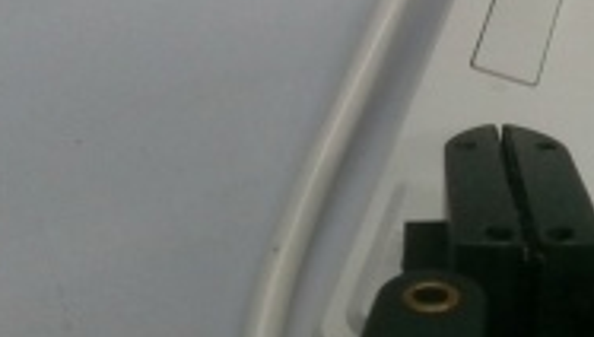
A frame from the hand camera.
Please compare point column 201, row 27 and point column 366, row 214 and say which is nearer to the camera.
point column 366, row 214
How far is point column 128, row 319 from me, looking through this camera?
around 0.135 meters
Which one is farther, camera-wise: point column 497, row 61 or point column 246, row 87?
point column 246, row 87
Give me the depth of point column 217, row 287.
around 0.137 meters
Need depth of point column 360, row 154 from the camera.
around 0.153 meters
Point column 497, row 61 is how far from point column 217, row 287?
around 0.070 meters
